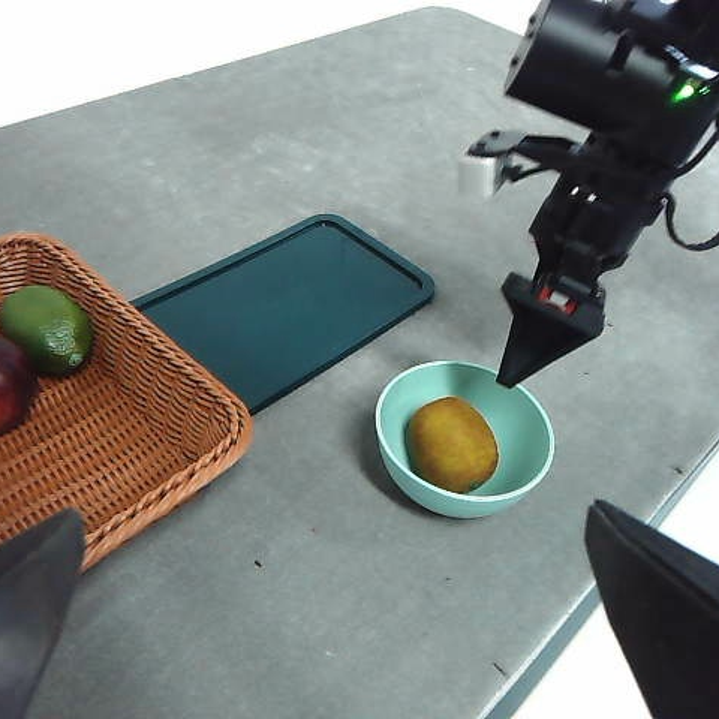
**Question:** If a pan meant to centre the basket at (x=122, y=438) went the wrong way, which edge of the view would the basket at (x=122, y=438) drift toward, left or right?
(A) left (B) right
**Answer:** A

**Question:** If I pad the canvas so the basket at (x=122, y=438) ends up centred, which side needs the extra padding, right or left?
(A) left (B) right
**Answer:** A

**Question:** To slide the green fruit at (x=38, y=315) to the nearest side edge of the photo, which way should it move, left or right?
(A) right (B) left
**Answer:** B

